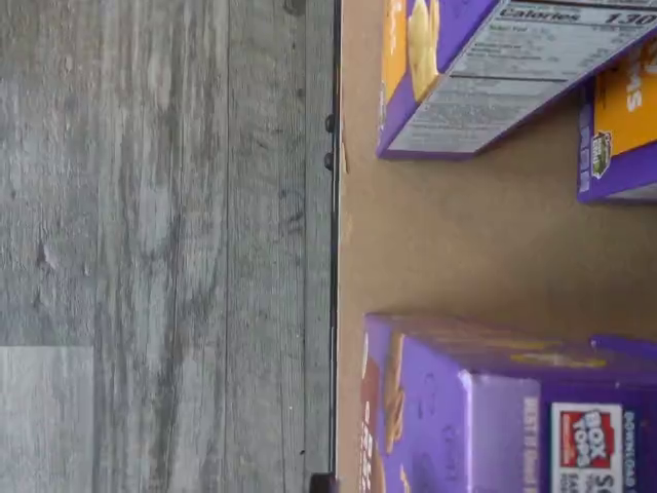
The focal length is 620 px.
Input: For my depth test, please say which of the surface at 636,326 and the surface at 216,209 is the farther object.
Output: surface at 216,209
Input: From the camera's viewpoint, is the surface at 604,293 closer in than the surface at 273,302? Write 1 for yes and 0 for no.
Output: 1
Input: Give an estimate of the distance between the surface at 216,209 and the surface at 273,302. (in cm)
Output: 6.7
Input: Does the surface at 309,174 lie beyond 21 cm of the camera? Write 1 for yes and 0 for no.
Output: 1
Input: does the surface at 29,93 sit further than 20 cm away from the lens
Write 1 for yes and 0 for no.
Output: 1
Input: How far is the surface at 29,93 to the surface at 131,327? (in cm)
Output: 15.1
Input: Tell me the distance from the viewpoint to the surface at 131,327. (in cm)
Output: 37.0
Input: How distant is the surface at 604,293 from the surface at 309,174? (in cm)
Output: 18.0
